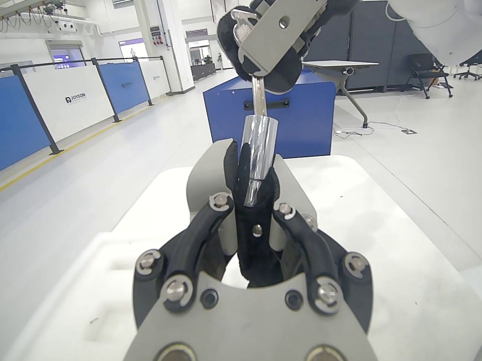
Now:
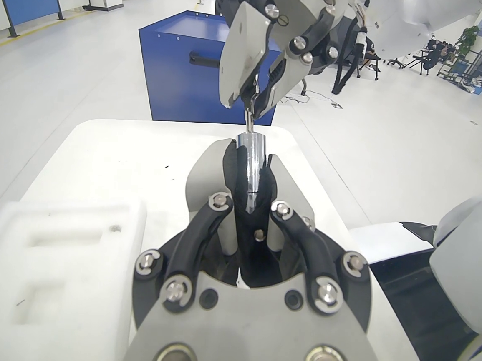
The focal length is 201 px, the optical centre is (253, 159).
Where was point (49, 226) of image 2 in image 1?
[128, 253]
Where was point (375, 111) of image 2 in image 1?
[459, 130]
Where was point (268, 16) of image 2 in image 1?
moved
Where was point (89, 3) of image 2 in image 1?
[170, 90]
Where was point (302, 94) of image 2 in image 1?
[364, 126]
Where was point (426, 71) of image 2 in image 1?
out of view
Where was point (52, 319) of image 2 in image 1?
[117, 340]
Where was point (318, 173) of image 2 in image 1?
[402, 209]
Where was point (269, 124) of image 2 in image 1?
[328, 153]
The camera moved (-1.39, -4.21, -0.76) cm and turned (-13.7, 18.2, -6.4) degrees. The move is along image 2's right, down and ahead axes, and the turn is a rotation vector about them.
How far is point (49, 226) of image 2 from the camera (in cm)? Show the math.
Match in image 1: (128, 253)
Lens distortion: too large to triangulate
Depth ≈ 26.9 cm
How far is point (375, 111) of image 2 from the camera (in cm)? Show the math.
Match in image 1: (459, 130)
Lens distortion: too large to triangulate
Depth ≈ 266.4 cm
